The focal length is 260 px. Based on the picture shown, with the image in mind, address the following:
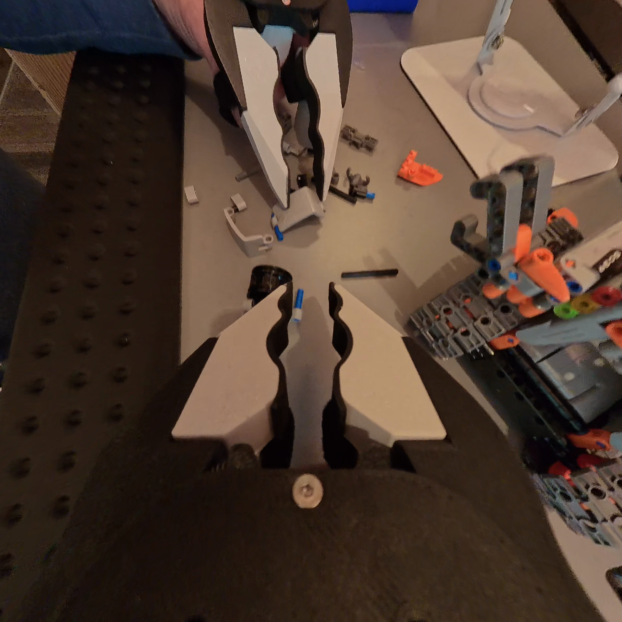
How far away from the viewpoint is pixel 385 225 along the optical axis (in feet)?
0.765

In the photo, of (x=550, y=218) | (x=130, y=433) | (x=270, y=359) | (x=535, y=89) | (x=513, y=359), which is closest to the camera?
(x=130, y=433)

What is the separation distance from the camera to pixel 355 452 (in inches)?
6.81

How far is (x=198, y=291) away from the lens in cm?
20.2

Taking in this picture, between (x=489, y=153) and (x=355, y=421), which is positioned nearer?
(x=355, y=421)

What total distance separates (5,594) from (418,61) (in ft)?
1.762

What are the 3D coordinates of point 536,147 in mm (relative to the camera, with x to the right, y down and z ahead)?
(234, -170, 271)

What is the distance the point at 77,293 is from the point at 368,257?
0.213m

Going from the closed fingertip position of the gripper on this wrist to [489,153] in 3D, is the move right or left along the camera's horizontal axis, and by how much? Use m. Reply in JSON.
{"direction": "right", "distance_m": 0.180}

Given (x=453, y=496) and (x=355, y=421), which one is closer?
(x=453, y=496)

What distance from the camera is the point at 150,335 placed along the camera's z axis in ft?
0.555

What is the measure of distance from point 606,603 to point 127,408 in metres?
0.306

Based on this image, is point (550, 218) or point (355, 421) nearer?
point (355, 421)

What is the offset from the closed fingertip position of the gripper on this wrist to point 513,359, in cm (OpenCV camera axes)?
(12.5, 4.5, 1.0)

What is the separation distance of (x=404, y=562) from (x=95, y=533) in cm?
5.4

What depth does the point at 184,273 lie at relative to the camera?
20.6 centimetres

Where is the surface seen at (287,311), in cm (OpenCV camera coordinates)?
(-1.1, 0.0, 12.2)

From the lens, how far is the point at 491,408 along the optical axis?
0.615 ft

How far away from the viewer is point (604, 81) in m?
0.319

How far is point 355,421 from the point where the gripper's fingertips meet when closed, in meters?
0.094

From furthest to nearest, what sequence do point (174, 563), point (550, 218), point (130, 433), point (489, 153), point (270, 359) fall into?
point (489, 153)
point (550, 218)
point (270, 359)
point (130, 433)
point (174, 563)

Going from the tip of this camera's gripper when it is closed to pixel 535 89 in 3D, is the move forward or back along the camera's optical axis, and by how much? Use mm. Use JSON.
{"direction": "forward", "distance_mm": 144}

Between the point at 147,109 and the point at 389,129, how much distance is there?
23.1cm

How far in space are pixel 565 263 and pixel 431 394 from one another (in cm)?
8.8

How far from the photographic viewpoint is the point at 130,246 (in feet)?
0.613

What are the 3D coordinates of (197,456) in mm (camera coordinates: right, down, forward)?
(-26, 33, 59)

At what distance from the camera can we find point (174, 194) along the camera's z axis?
8.53 inches
